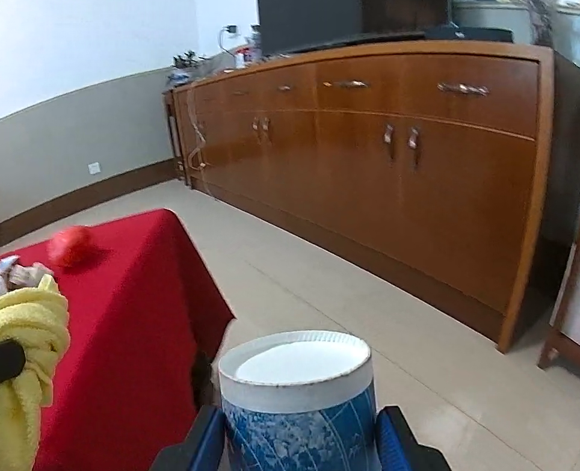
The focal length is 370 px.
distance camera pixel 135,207 Roughly 95.7 in
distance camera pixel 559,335 Roughly 28.2 in
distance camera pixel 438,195 Roughly 36.5 in
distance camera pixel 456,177 Roughly 33.9 in
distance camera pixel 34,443 Roughly 4.7 in
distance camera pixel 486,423 Roughly 25.2 in
